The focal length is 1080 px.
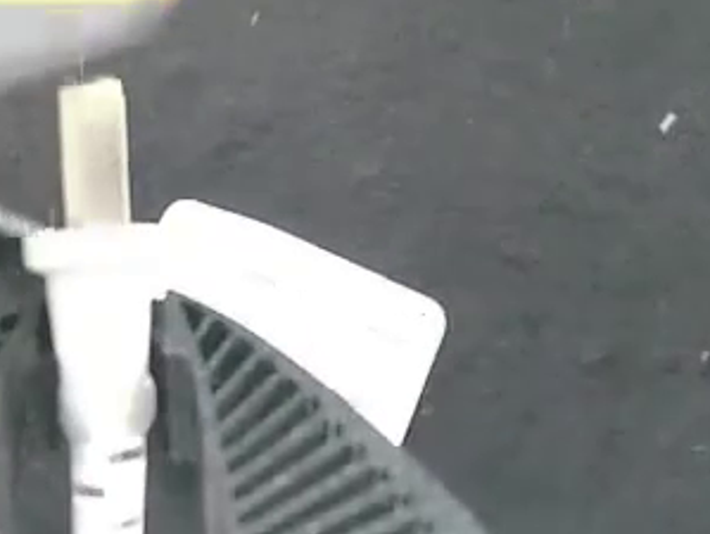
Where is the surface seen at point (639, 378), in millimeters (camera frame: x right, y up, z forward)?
(48, -19, 197)

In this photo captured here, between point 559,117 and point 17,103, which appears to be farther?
point 559,117

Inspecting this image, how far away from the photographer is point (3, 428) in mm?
102

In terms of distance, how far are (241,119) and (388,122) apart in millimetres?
28

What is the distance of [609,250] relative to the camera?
20.3 cm

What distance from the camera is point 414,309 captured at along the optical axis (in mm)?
190

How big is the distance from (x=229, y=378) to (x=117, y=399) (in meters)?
0.014

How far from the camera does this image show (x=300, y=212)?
0.637 ft

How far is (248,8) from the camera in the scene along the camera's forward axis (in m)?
0.205

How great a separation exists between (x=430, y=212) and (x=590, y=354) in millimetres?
36

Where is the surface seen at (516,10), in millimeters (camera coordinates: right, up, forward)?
(31, 50, 216)

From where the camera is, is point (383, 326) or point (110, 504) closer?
point (110, 504)

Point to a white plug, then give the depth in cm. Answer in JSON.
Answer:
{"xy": [84, 271], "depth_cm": 12.1}

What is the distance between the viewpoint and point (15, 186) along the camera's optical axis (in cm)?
18.5

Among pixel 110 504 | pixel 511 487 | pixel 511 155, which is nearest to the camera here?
pixel 110 504

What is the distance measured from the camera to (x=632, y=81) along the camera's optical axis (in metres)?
0.216

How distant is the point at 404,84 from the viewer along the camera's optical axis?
0.677 ft

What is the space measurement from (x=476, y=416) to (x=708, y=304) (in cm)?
4.8
